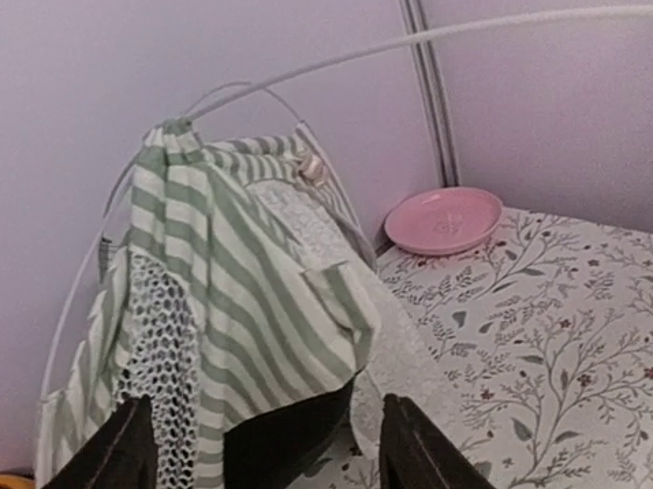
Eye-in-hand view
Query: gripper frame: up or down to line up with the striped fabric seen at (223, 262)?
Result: down
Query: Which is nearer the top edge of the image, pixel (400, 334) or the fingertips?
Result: pixel (400, 334)
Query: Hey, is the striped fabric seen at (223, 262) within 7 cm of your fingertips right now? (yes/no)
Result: no
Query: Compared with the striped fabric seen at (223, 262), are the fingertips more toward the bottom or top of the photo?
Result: bottom
